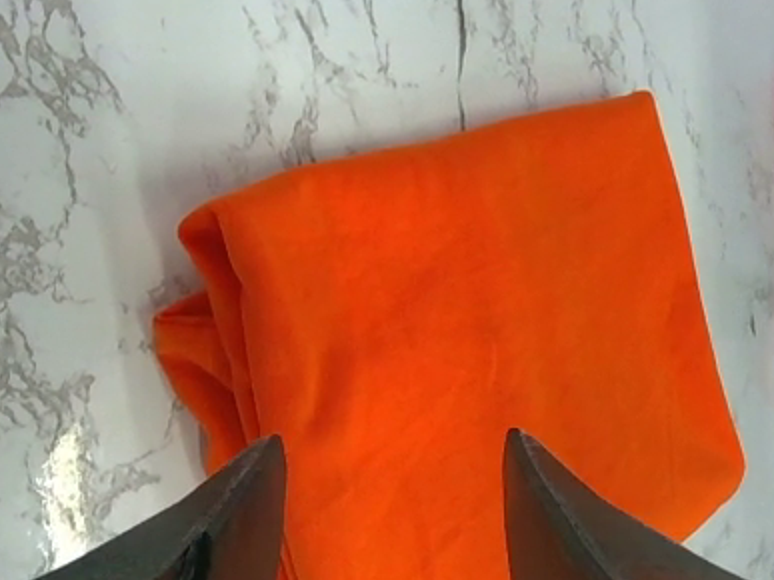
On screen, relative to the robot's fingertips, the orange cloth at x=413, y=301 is higher.
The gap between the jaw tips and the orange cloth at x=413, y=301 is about 105 mm.
